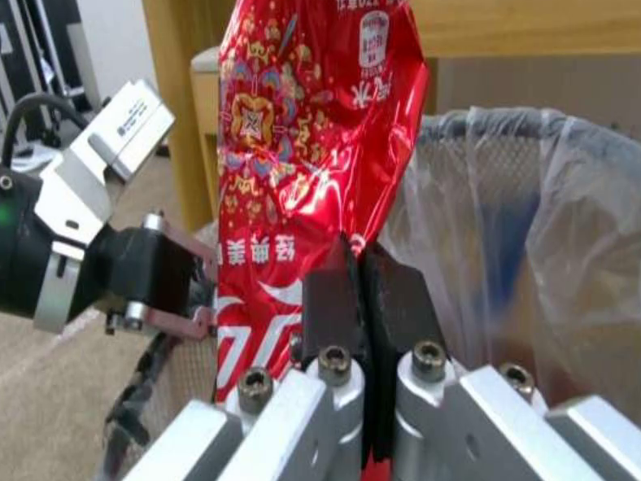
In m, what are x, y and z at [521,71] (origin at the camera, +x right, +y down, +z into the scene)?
(0.523, -0.329, 1.040)

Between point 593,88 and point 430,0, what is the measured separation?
56.0 centimetres

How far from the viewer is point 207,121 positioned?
0.993m

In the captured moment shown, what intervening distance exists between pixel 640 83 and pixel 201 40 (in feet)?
3.736

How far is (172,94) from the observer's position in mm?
1120

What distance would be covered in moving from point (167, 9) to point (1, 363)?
76.3 centimetres

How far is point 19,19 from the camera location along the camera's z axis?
212.8 centimetres

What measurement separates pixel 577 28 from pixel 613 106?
493mm

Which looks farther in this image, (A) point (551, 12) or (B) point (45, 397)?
(B) point (45, 397)

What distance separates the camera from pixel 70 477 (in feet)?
2.014

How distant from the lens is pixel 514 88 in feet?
3.498

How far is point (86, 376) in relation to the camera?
2.596 ft

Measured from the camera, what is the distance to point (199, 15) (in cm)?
117.8

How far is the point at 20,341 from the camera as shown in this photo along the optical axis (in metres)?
0.910

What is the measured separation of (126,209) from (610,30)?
1.440 meters

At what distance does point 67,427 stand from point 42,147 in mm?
1994

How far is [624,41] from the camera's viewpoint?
574mm

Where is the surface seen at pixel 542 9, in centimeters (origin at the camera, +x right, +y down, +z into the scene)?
(33.9, -26.4, 61.3)

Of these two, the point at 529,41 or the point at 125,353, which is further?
the point at 125,353

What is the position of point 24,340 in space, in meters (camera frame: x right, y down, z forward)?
(-0.685, 0.174, 0.907)
